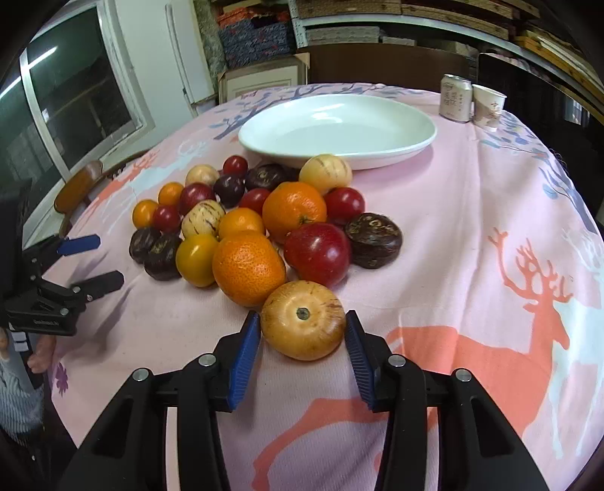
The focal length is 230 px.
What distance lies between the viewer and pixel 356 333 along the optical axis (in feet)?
0.320

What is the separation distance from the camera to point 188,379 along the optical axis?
2.53 inches

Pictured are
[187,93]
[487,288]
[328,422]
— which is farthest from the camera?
[187,93]

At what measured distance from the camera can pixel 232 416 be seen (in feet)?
0.329

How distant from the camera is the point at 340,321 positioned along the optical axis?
0.366 ft

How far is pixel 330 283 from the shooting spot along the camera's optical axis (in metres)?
0.132

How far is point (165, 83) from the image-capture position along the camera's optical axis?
35.75 inches

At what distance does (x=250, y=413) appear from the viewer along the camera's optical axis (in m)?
0.101

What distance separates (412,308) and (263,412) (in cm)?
10.2

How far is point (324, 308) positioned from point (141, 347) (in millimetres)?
142

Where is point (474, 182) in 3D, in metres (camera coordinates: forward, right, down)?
(0.193, 0.186, -0.082)

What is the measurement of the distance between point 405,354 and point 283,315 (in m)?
0.068

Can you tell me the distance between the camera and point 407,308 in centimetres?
12.7

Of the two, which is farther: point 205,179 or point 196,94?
point 196,94

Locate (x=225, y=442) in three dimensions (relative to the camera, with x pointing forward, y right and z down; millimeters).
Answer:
(91, -42, 99)

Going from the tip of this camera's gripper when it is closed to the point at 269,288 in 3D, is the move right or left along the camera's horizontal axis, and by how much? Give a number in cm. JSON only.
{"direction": "left", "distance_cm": 1.9}

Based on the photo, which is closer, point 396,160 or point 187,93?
point 396,160

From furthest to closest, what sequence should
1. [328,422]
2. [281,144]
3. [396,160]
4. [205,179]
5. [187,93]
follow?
[187,93] > [281,144] > [205,179] > [396,160] > [328,422]

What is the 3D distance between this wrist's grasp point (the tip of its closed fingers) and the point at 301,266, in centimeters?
3.2

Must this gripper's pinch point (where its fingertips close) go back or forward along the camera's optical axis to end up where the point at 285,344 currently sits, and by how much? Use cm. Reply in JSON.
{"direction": "back", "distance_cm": 2.2}

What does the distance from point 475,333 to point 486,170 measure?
8.47 inches

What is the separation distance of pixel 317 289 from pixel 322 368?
4.2 cm

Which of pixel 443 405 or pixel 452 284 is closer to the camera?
pixel 443 405

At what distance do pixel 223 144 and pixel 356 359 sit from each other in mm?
378

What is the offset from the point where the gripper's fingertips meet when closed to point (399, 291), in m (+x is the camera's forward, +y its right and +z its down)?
(0.007, 0.059, -0.015)

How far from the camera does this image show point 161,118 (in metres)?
1.020

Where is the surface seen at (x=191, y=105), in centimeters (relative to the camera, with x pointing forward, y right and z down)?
(114.2, -73.1, -99.4)
